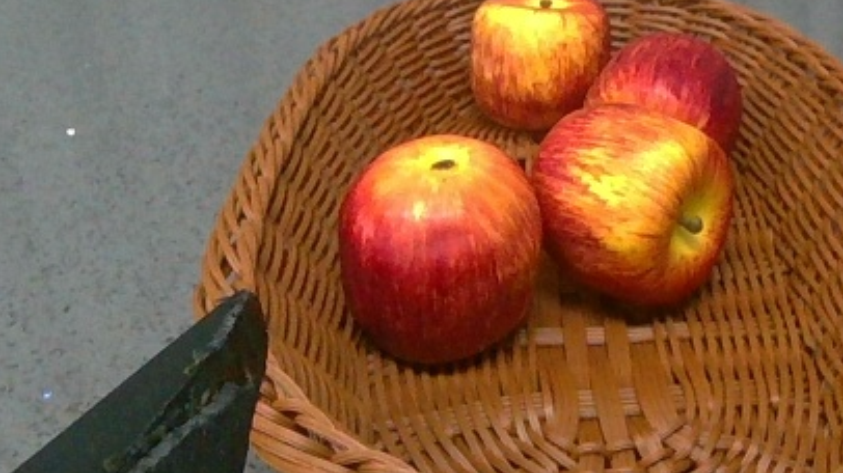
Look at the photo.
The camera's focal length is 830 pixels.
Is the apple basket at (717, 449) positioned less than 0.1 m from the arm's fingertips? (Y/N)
N
